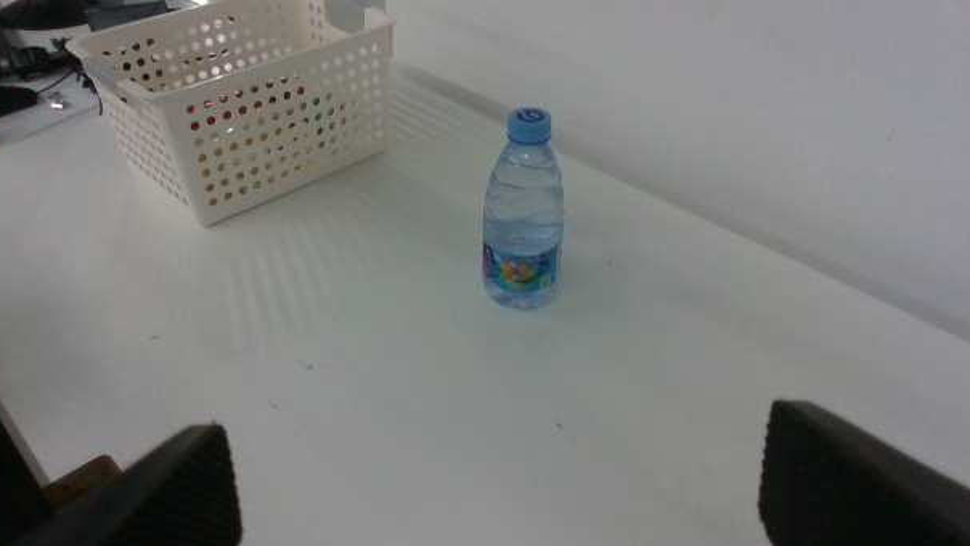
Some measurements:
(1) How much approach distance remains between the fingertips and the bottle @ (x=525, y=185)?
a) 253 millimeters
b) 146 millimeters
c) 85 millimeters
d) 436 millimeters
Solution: d)
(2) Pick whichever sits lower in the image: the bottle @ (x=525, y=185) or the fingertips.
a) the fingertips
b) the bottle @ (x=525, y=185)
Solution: a)
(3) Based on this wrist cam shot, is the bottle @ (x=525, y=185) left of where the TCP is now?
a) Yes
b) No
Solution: b)
